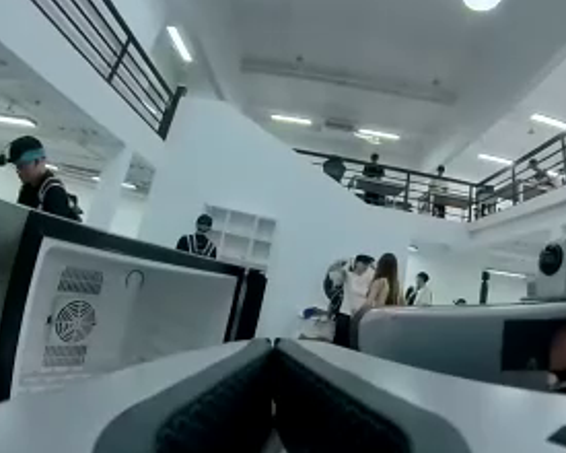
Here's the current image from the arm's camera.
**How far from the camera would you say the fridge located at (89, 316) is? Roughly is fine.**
~0.53 m.

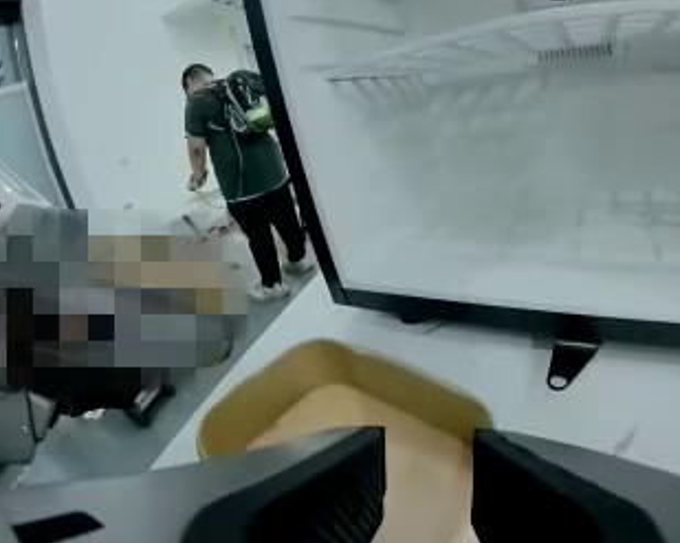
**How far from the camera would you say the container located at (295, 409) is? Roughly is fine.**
~0.24 m.

